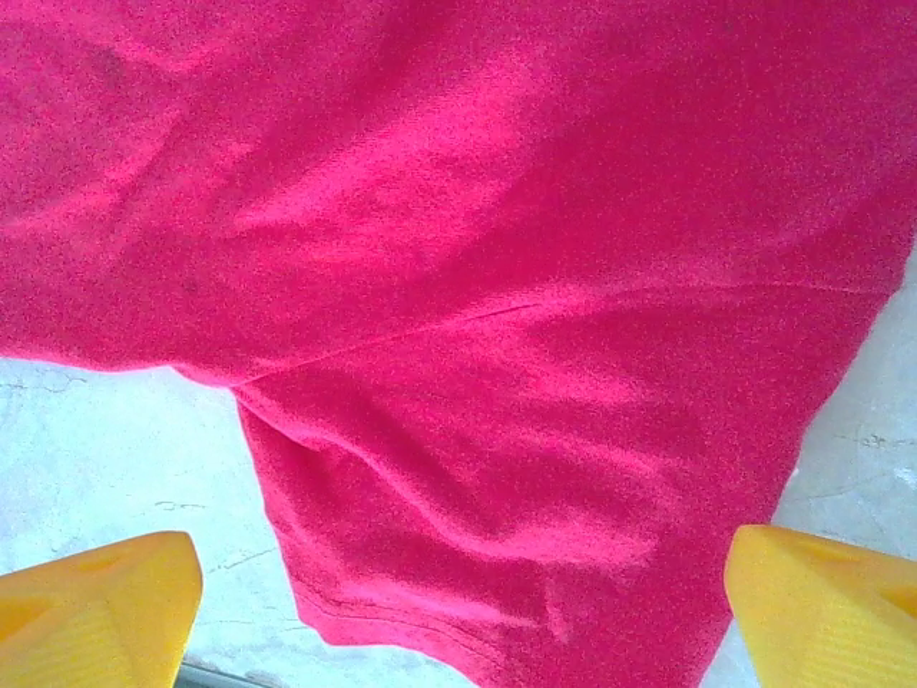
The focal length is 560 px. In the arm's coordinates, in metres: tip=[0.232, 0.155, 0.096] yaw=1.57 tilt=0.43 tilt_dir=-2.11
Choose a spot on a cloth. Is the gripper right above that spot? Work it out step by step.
Cloth: pixel (530, 273)
Spot straight below the gripper: (564, 397)
Error right in the image ~ -0.010 m
Error up in the image ~ 0.038 m
Image right, in the arm's axes = (cos(yaw), sin(yaw)) = (cos(1.57), sin(1.57)) = (0.001, 1.000)
Image up, in the arm's axes = (-sin(yaw), cos(yaw)) = (-1.000, 0.001)
Move = error right * image right + error up * image up = -0.010 * (0.001, 1.000) + 0.038 * (-1.000, 0.001) = (-0.038, -0.010) m
Goal = tip + move = (0.232, 0.155) + (-0.038, -0.010) = (0.194, 0.145) m
Length of the move = sqrt((-0.038)**2 + (-0.010)**2) = 0.039 m
Lined up (within 0.02 m)? 0.039 >= 0.02, so no
